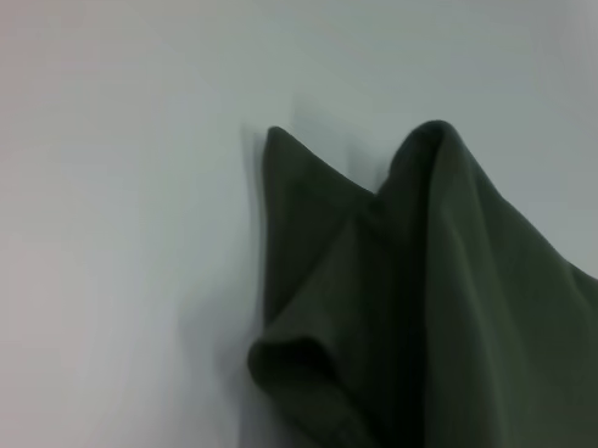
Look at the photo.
Figure out whether the spot at pixel column 534, row 88 or the spot at pixel column 302, row 318 is nearer the camera.
(A) the spot at pixel column 302, row 318
(B) the spot at pixel column 534, row 88

A

how far is the spot at pixel column 302, row 108 from the spot at pixel column 534, row 88 in real life
(A) 131 cm
(B) 27 cm
(C) 287 cm
(D) 60 cm

B

For this image, determine the depth of the spot at pixel column 465, row 100.
(A) 13 cm
(B) 25 cm
(C) 47 cm
(D) 90 cm

C

Tell me the distance between the camera and the spot at pixel column 263, row 20.
(A) 38 cm
(B) 82 cm

A

